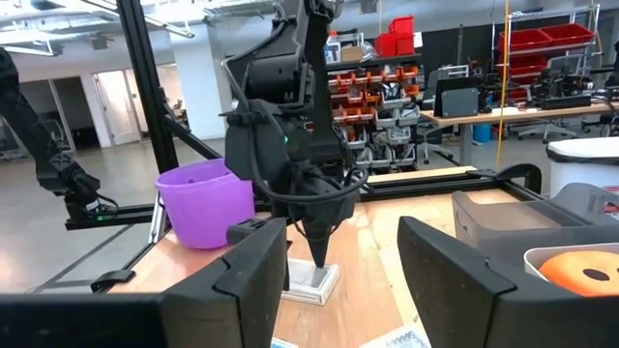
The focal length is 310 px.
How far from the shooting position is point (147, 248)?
23.53 inches

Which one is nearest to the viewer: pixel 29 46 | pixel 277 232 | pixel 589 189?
pixel 277 232

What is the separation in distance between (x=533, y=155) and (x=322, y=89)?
12.887ft

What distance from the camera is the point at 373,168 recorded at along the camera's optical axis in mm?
2436

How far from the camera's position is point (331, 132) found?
2.077 ft

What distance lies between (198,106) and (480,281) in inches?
215.28

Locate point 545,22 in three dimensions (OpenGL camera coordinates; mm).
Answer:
(3452, 2258, -4542)

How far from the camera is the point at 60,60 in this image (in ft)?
15.641

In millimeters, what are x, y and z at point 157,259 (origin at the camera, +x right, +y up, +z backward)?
(-273, -148, -552)

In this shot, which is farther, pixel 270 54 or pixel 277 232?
pixel 270 54

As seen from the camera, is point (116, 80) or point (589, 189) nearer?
point (589, 189)

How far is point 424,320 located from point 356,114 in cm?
237.5

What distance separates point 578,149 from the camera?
178.0 cm

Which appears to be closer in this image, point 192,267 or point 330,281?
point 330,281

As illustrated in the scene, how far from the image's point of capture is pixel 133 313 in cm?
3.4

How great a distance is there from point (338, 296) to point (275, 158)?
0.716 ft

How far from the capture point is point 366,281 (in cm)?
43.0

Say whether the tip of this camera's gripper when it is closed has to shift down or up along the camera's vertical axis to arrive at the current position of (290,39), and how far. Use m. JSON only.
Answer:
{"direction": "up", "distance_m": 0.188}

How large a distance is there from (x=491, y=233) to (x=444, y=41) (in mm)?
4857

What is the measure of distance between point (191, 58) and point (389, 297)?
5.331 m

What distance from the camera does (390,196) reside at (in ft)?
2.304

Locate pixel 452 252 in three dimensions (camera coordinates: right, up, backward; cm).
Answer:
(3.4, -1.8, -7.5)

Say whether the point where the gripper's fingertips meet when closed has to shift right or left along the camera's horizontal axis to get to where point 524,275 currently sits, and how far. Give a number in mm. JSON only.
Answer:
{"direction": "right", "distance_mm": 33}

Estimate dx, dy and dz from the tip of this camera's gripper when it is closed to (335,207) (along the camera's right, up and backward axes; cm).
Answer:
(1.6, -1.6, -23.8)

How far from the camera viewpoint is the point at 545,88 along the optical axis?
2.469 m

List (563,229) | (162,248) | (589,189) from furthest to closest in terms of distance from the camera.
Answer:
(162,248) → (589,189) → (563,229)

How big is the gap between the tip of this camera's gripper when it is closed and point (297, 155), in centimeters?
24.4
